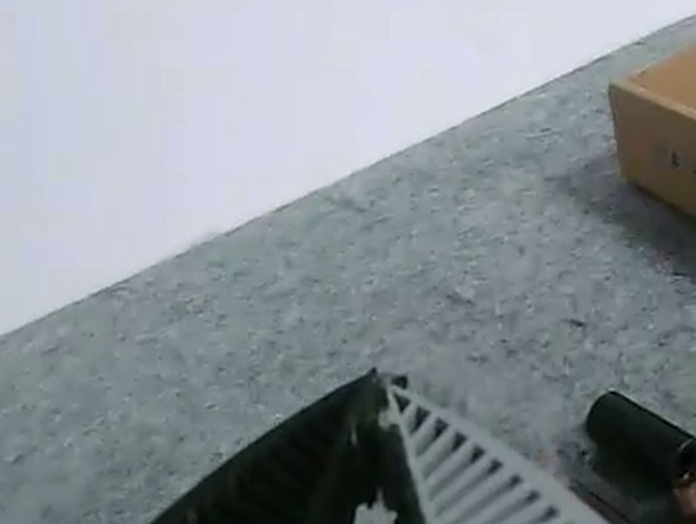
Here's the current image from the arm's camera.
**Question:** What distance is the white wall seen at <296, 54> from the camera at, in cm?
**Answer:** 44.3 centimetres, roughly.

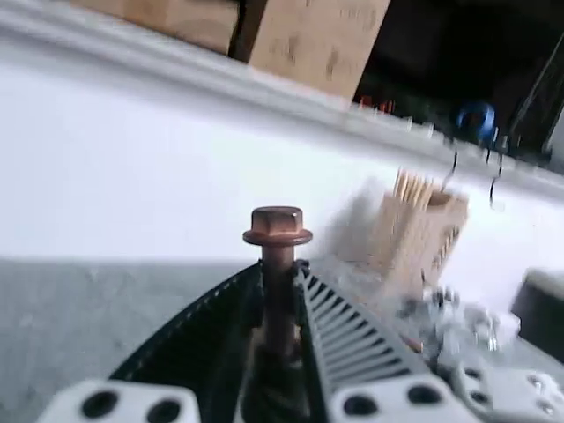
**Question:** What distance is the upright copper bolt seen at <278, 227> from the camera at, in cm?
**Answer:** 12.6 centimetres, roughly.

